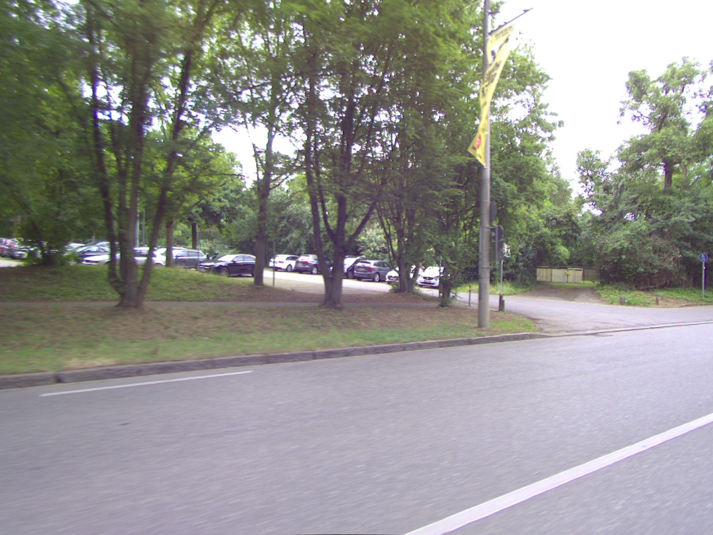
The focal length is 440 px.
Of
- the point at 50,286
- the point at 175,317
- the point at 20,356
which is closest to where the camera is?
the point at 20,356

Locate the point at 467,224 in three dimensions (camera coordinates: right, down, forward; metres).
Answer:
(4.21, -1.60, 16.82)

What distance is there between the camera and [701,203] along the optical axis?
2644 cm

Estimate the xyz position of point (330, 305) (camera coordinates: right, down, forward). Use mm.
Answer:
(-784, 1075, 13030)

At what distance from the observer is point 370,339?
930cm

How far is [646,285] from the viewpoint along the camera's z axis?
88.8 feet

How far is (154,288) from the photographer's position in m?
16.4

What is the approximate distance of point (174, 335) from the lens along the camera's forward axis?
9.15 m

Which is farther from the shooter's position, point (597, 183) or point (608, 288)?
point (597, 183)

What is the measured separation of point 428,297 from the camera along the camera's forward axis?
70.1 feet

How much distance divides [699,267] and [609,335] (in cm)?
2395

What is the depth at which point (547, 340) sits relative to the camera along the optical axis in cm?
1034

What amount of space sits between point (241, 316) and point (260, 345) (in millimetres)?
2997

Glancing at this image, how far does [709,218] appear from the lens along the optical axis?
27661 millimetres

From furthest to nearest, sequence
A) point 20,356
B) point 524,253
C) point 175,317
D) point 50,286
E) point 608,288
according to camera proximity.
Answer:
point 524,253 → point 608,288 → point 50,286 → point 175,317 → point 20,356

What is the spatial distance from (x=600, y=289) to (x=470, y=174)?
1660 cm

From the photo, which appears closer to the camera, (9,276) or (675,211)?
(9,276)

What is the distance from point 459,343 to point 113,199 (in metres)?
8.93

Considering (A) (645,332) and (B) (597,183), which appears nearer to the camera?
(A) (645,332)

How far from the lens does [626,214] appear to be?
28.1m

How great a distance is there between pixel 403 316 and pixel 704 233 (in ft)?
78.9

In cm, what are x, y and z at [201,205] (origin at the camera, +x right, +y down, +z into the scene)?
(-1774, -685, 4994)

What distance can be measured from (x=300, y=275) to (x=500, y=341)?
2255cm
